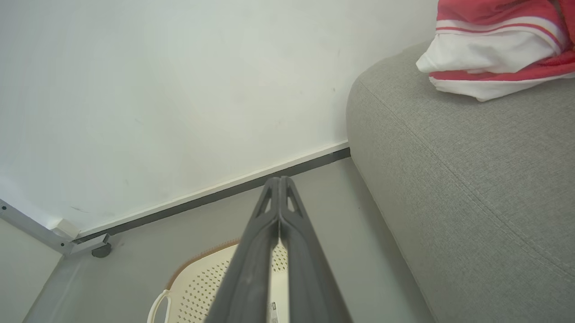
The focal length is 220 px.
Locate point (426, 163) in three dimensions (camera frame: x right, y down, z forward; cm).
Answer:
(17.7, -1.9, 28.1)

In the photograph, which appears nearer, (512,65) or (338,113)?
(512,65)

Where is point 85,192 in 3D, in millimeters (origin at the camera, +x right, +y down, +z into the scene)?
(-747, 52, 775)

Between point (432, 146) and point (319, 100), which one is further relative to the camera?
point (319, 100)

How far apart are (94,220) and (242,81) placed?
84.6 cm

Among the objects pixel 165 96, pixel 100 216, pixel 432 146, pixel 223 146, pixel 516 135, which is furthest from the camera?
pixel 100 216

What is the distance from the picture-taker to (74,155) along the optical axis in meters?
0.682

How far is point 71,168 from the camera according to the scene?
2.330 ft

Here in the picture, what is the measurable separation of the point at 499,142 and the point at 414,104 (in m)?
0.133

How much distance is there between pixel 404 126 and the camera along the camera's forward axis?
32.7cm

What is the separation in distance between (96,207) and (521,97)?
1.192 m

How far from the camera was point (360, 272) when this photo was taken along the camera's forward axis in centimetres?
50.6

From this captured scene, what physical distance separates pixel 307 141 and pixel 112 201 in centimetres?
76.7

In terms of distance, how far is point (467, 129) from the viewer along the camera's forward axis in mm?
255

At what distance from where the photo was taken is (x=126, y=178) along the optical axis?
75.8cm

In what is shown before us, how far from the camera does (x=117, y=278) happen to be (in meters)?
0.745

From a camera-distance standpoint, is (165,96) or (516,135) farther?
(165,96)

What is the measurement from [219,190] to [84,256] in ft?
2.195

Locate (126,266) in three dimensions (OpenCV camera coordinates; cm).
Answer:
(-59.1, 32.2, 77.2)

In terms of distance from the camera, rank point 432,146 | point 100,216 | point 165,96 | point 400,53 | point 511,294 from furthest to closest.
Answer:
point 100,216 > point 165,96 > point 400,53 > point 432,146 > point 511,294

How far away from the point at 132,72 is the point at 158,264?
597 mm

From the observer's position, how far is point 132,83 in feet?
1.870

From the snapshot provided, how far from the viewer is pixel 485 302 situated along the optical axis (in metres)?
0.204
